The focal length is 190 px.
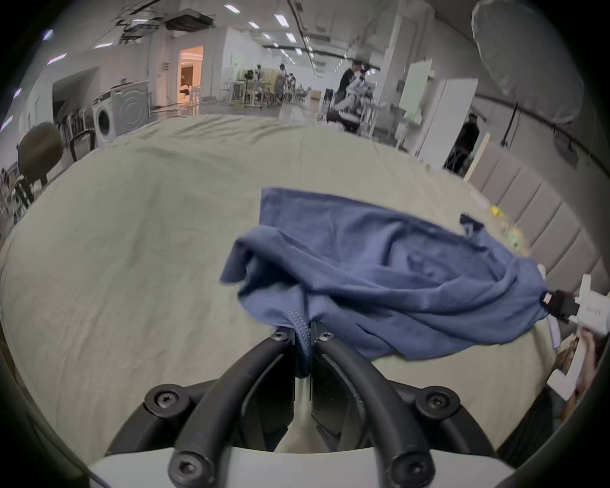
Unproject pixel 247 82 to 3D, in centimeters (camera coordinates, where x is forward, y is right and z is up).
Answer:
(396.9, -166.8, 476.5)

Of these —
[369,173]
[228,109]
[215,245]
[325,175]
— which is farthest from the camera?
[228,109]

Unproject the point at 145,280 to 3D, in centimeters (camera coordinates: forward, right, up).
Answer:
(13.9, -15.9, -3.6)

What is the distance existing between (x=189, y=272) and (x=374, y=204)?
29.8 centimetres

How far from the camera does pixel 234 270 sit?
158 mm

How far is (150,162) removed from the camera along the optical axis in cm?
29.0

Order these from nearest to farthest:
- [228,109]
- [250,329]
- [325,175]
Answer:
1. [250,329]
2. [325,175]
3. [228,109]

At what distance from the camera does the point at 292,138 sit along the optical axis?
51.5 centimetres

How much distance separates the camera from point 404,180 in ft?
1.522

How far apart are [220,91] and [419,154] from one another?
20.218 ft

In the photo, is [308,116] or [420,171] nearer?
[420,171]

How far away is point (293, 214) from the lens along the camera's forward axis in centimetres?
23.8

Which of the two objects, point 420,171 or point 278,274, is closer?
point 278,274

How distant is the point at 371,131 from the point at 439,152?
1825 millimetres

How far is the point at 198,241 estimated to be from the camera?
0.185 metres

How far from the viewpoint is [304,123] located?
2.434 ft

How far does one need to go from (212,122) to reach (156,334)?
0.746 m

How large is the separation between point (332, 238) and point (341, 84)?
4.652 m

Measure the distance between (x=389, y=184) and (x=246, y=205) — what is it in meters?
0.340

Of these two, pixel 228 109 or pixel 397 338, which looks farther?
pixel 228 109

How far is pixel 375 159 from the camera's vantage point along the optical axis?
537 millimetres

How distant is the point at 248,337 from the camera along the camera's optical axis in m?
0.133

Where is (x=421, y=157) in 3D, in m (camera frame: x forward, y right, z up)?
(2.719, 2.105, 1.568)
